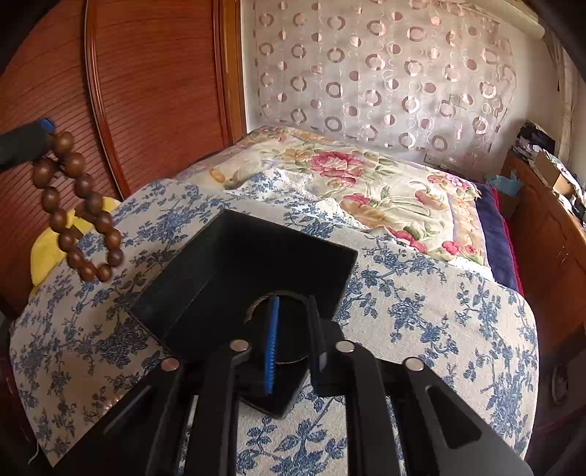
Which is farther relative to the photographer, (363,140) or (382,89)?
(363,140)

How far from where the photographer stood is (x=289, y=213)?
28.8 centimetres

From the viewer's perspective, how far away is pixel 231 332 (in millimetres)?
172

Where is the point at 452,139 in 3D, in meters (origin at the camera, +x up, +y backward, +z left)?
(0.883, -1.340, -1.315)

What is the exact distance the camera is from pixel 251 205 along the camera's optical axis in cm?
30.2

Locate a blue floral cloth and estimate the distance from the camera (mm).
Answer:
(421,311), 186 mm

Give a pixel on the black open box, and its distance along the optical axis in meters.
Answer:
[322, 271], 0.185 meters

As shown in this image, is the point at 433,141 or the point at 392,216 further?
the point at 433,141

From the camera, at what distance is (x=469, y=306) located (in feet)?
0.60

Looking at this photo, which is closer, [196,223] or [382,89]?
[196,223]

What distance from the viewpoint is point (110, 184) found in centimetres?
66.4

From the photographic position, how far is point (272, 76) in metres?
1.63

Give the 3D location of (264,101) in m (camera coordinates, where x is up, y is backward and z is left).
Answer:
(1.412, -1.844, 0.266)

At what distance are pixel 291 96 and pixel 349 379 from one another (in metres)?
2.18

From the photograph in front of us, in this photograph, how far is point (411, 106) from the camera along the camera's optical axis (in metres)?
1.35

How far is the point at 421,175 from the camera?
0.97m

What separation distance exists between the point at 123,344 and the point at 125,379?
3.8 centimetres

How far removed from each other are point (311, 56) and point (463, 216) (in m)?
1.69

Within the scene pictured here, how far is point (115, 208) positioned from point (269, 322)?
15.89 inches

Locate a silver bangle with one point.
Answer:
(256, 306)
